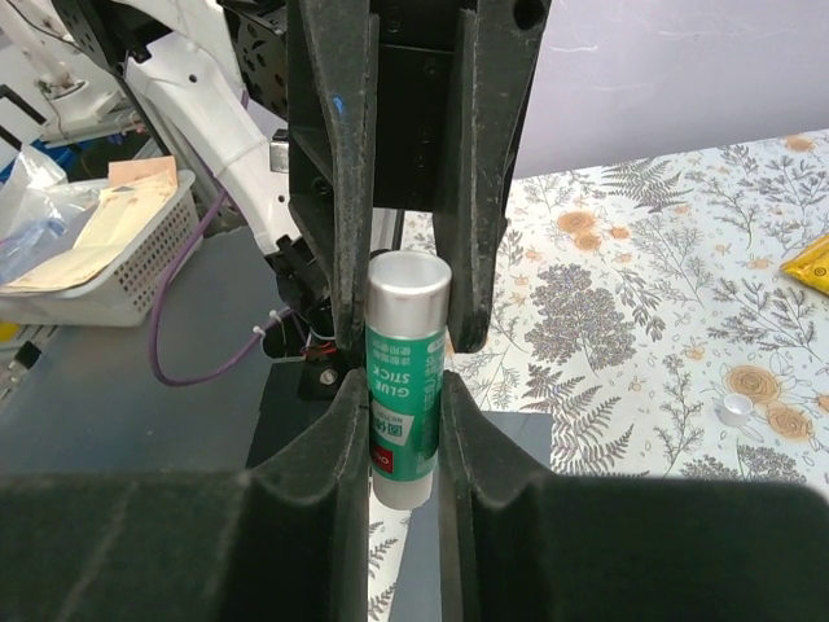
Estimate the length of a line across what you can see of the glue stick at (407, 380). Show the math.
True span ≈ 1.7 cm
Endpoints: (369, 377), (441, 383)
Span in pixels = √((441 - 369)² + (383 - 377)²) = 72 px
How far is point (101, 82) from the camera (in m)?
1.166
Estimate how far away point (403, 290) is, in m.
0.105
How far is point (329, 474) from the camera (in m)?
0.077
